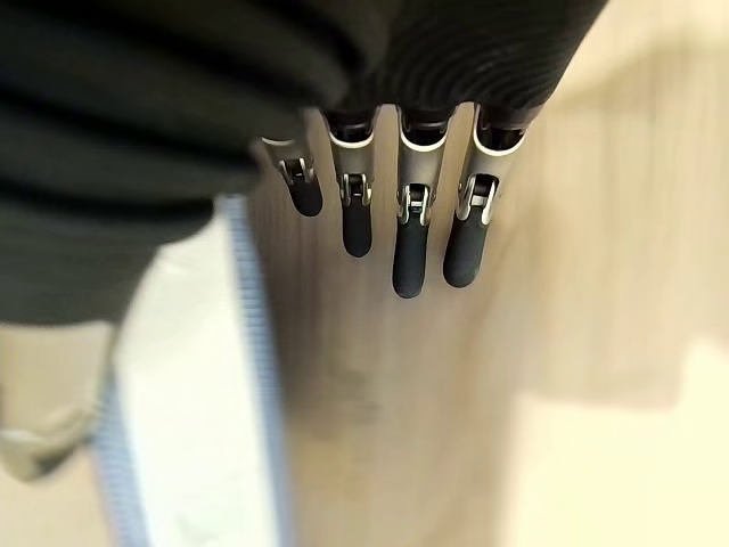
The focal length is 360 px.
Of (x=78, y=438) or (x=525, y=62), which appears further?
(x=78, y=438)

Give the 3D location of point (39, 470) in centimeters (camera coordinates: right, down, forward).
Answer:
(-12.2, 7.1, 14.2)

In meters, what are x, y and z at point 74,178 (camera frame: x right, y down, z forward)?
(-0.037, -0.015, 0.049)

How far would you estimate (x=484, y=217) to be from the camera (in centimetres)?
12.2

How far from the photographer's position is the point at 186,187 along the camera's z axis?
64 millimetres

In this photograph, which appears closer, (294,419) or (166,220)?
(166,220)

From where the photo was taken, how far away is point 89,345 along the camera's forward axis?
0.134 metres

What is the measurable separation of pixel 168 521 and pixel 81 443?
0.157ft

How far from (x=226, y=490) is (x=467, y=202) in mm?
146

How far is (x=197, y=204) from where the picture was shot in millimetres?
77

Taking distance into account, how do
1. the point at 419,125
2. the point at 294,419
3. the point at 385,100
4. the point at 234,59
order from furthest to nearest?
1. the point at 294,419
2. the point at 419,125
3. the point at 385,100
4. the point at 234,59

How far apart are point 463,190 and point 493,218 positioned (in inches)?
0.74

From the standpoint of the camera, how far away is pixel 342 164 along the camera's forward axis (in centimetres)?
12.0

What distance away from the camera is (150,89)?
0.045 meters

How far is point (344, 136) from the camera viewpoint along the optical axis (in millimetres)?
110

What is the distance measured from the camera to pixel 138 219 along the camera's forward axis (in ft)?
0.210

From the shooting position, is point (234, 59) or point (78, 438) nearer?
point (234, 59)

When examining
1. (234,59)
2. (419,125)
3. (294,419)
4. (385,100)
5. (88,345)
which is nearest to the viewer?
(234,59)

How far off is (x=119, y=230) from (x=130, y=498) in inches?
5.37

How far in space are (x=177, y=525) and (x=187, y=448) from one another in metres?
0.034

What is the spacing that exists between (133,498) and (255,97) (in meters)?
0.165

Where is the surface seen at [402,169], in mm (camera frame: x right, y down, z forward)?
(19, -41, 120)

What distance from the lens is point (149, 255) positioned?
0.092m
